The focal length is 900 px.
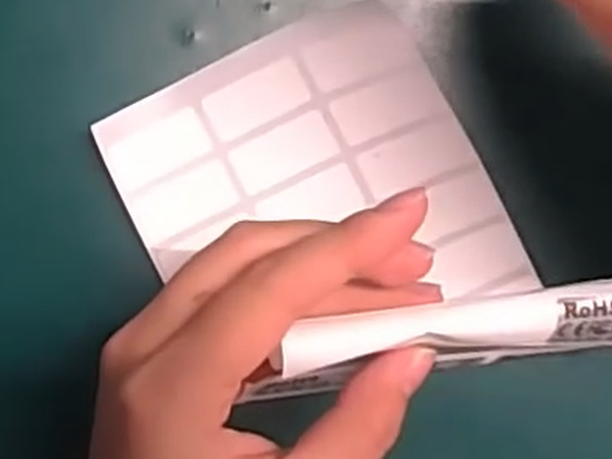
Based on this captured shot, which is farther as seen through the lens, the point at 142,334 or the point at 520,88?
the point at 520,88

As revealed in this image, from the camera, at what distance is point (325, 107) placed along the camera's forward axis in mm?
289

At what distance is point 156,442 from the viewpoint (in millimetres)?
219

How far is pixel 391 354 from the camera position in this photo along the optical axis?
24.4 centimetres

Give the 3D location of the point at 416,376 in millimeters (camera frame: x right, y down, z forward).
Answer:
(26, 38, 248)

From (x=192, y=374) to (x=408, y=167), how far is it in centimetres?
10.9

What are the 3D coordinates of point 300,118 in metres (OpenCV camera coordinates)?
(-0.003, -0.035, 0.290)

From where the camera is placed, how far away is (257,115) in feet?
0.950

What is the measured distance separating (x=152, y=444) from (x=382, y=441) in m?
0.061

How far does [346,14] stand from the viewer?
27.7 centimetres

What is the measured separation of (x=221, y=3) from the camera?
292 millimetres

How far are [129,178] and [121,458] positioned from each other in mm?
94

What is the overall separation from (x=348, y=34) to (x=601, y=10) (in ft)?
0.257

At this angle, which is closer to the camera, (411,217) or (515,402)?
(411,217)

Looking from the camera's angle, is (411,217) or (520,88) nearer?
(411,217)

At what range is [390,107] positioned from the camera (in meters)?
0.286

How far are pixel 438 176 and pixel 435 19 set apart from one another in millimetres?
51

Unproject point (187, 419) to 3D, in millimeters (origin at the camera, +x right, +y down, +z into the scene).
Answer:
(-29, 46, 218)

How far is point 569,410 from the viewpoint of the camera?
30.8 centimetres

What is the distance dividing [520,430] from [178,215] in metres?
0.128

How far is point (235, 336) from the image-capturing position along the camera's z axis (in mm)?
218
